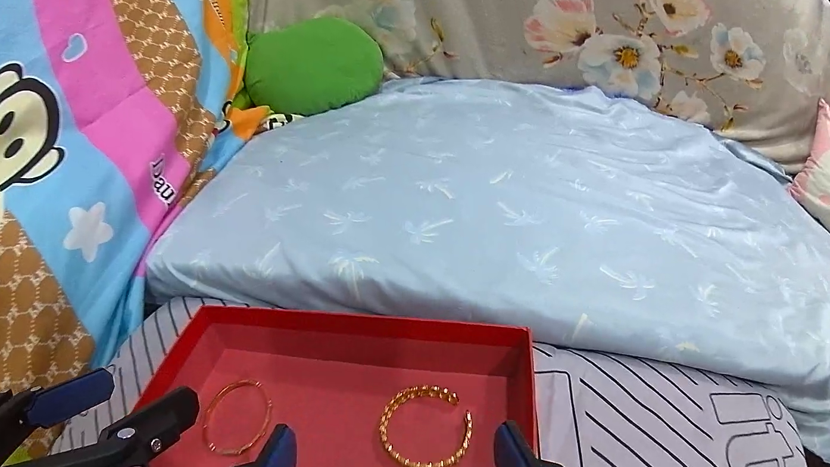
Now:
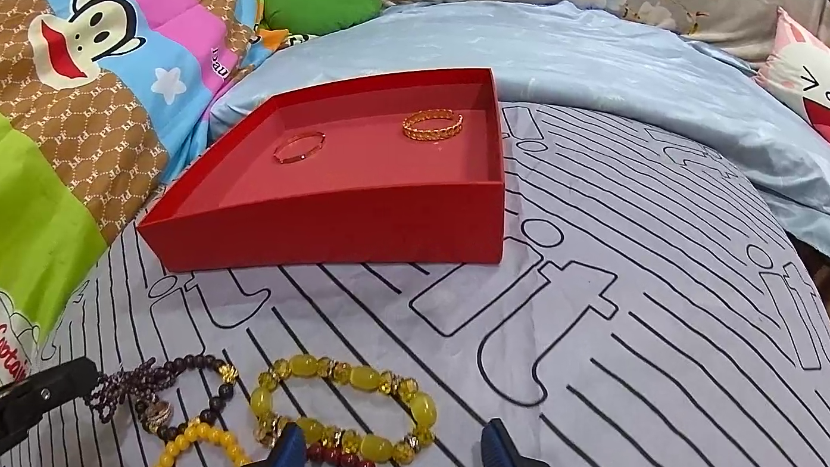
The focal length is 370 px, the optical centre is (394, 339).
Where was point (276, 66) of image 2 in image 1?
[235, 186]
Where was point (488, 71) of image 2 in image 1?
[525, 333]
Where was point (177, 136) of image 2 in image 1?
[103, 307]
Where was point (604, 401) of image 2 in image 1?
out of view
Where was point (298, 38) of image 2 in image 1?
[279, 119]
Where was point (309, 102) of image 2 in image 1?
[252, 327]
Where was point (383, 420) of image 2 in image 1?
out of view
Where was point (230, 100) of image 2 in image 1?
[168, 251]
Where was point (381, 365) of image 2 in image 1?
out of view
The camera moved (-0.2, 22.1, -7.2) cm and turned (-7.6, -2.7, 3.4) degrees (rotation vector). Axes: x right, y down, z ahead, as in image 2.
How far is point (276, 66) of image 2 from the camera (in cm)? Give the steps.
Match in image 1: (235, 186)
Lens distortion: too large to triangulate
Depth by eye ≈ 49.2 cm
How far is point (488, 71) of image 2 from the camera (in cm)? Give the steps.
Match in image 1: (525, 333)
Lens distortion: too large to triangulate
Depth by eye ≈ 27.7 cm
